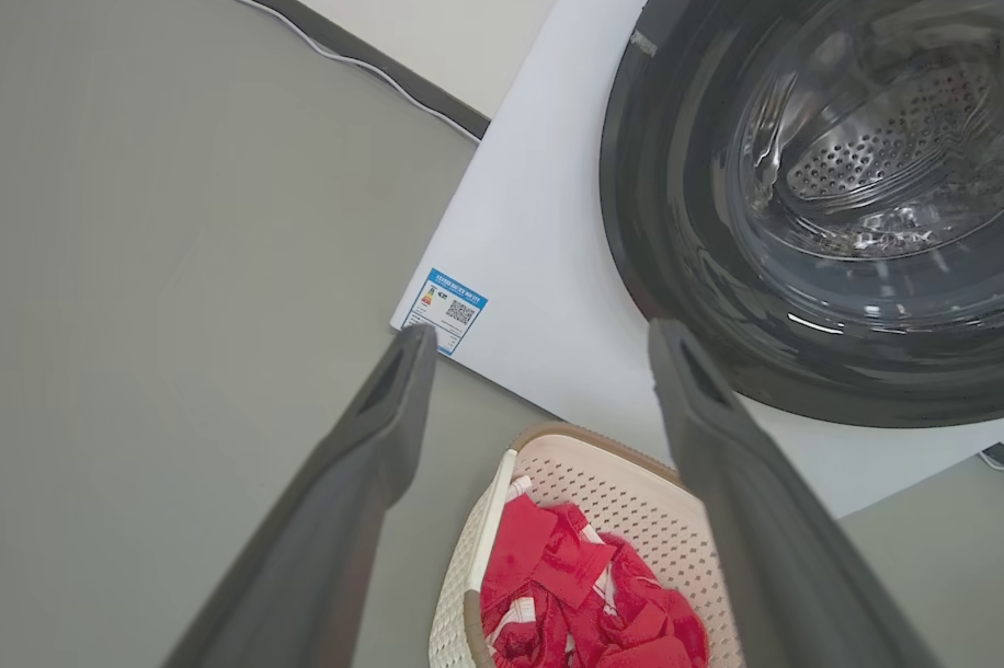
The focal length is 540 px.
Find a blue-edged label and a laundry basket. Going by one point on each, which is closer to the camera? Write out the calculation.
Blue-edged label: pixel (447, 304), depth ≈ 63.1 cm
Laundry basket: pixel (583, 469), depth ≈ 57.0 cm
Depths: 57.0 < 63.1
Closer: laundry basket
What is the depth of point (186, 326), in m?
0.518
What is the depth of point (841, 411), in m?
0.528
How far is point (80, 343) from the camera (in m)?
0.454
